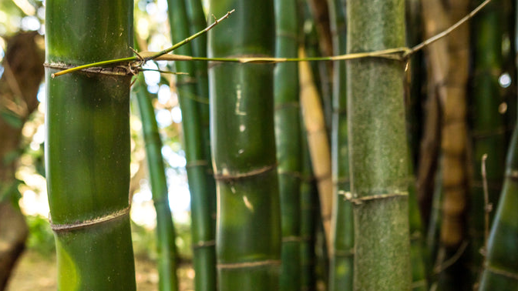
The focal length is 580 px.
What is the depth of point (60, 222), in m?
0.602
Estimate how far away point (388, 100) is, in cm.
71.7
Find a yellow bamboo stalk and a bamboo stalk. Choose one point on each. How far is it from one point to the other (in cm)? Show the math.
Yellow bamboo stalk: pixel (317, 144), depth ≈ 125.9 cm
Bamboo stalk: pixel (166, 288), depth ≈ 118.9 cm
Gap in the image plane ≈ 43.9 cm
Depth gap = 125.9 - 118.9 = 7.0 cm
Straight-line distance = √(gap in the image plane² + depth gap²) = √(43.9² + 7.0²) = 44.5 cm
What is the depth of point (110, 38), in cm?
58.3
